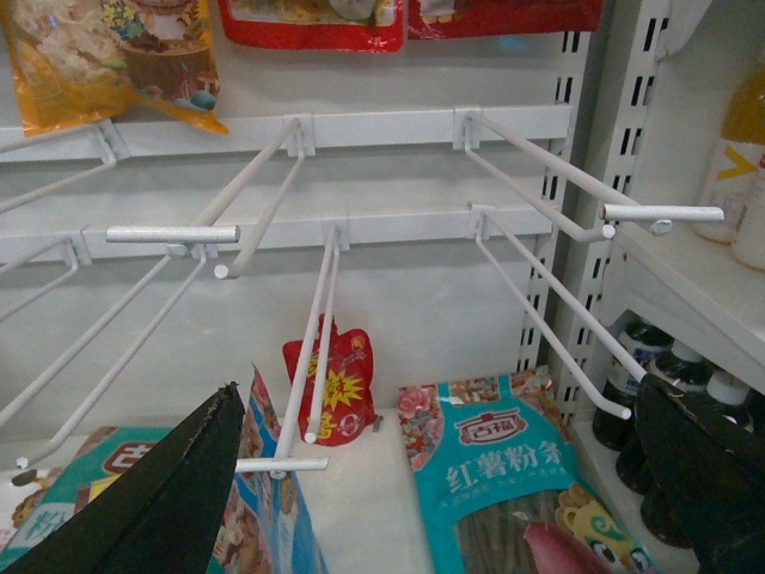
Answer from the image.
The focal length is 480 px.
Give me the fingertip distance to the red pouch at pixel [434, 18].
38.1 cm
if the hand moves 32 cm straight ahead, does it still fall short of the teal noodle packet at pixel [508, 505]
Yes or no?
No
Does the teal noodle packet at pixel [508, 505] lie on the left-hand or right-hand side of the gripper?
Right
Left or right of the gripper: the white cap at pixel [726, 389]?
Right
What is the projected distance from the fingertips to the white cap at pixel [726, 389] along the approach direction?
25.3 cm
